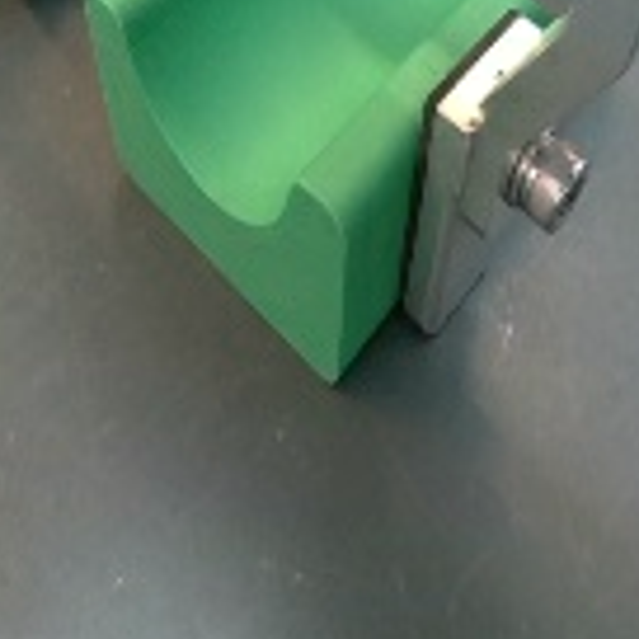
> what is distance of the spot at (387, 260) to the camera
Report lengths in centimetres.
12.8
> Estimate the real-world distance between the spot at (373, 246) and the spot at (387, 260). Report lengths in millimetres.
7
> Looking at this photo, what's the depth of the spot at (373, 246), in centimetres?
12.2
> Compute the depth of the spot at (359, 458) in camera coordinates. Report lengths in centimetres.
12.5
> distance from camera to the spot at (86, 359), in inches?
5.2
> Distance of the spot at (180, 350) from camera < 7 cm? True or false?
false
